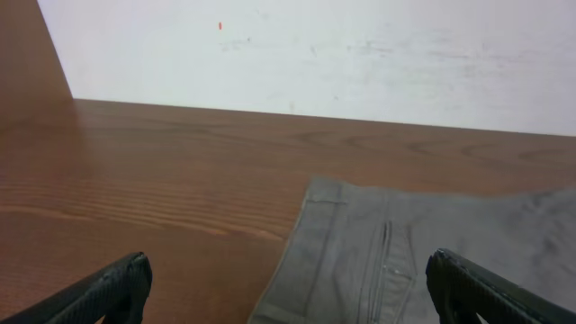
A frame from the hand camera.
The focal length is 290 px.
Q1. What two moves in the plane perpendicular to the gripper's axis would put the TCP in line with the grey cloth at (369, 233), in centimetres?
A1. 9.2 right; 14.9 down

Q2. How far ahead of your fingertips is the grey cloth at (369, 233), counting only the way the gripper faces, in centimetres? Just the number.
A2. 19.6

